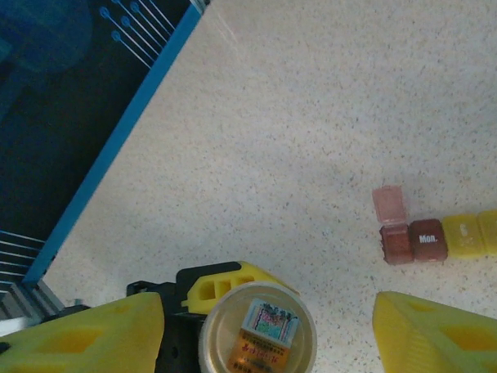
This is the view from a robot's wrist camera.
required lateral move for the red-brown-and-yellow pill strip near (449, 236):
right
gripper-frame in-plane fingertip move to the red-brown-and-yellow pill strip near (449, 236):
17.1 cm to the right, 9.7 cm down
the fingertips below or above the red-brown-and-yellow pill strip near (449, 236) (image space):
below
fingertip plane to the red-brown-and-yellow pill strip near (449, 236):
17.7 cm
